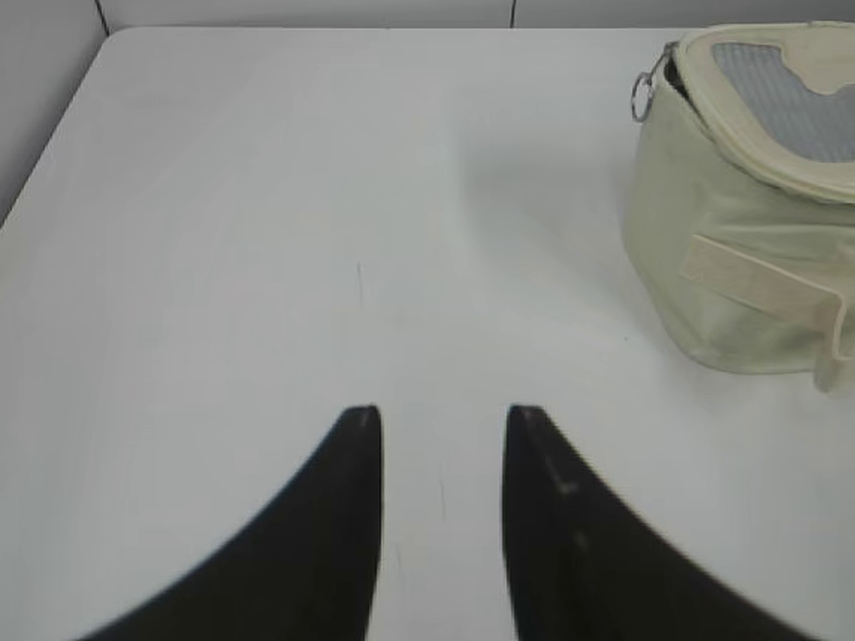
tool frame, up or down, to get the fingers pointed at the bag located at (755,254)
Shift down.
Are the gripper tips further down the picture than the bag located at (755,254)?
Yes.
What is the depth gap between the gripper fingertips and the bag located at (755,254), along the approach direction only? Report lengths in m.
That'd be 0.217 metres.
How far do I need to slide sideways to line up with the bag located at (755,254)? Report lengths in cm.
14.6 centimetres right.
